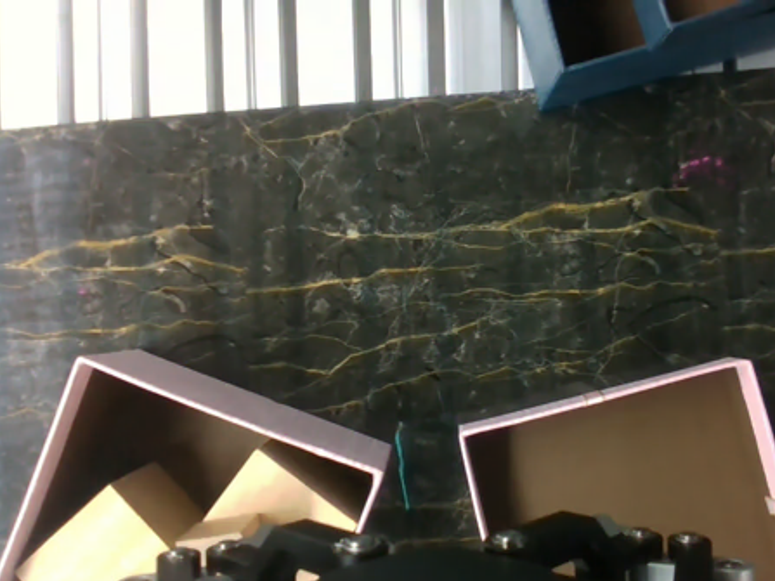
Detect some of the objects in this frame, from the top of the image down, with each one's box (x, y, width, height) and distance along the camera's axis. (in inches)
beige cardboard block: [205, 451, 152, 80]; 14.4 in
beige cardboard block: [175, 513, 85, 47]; 13.5 in

